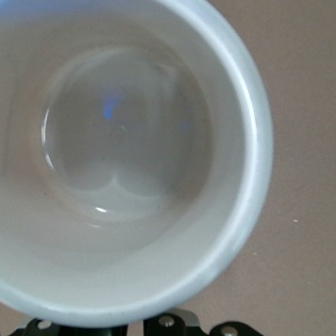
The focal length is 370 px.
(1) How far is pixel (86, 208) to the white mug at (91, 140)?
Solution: 33 millimeters
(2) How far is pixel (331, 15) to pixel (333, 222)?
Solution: 98 millimeters
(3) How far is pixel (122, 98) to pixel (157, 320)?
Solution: 100 millimeters
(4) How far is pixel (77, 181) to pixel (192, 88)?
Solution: 72 millimeters
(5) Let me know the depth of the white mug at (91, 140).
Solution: 175 millimeters
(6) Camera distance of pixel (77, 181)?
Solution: 177 millimeters
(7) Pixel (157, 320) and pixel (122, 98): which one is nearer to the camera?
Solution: Pixel (157, 320)
